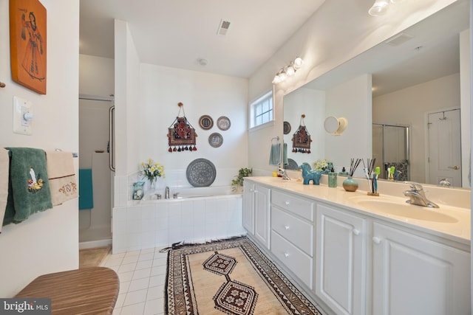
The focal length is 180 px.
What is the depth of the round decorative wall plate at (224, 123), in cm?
364.3
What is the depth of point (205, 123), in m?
3.520
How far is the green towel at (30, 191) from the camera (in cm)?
64.7
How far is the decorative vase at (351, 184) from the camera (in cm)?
155.3
